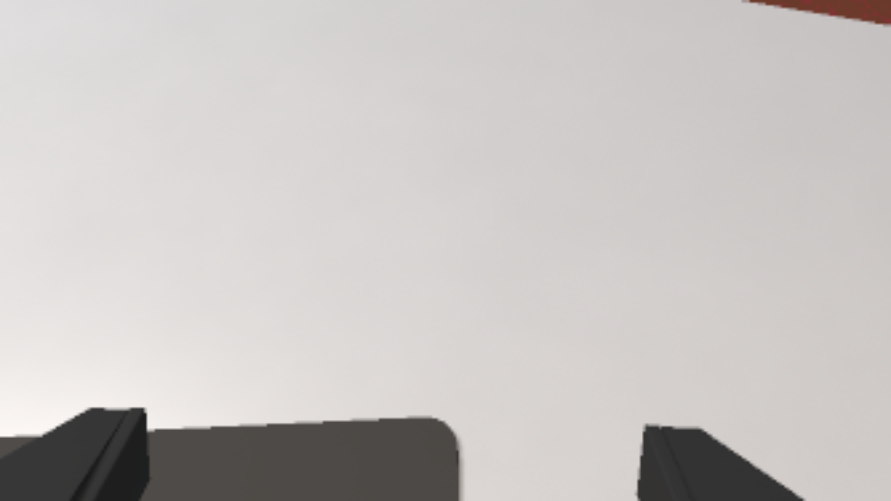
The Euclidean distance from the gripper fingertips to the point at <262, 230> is 29.7 cm.
